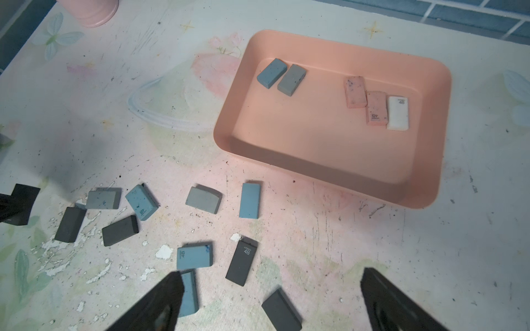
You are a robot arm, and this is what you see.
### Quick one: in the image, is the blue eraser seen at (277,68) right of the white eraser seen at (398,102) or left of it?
left

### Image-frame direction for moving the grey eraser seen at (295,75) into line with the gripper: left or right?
left

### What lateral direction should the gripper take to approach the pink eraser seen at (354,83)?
right

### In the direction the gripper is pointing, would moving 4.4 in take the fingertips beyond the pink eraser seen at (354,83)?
nope

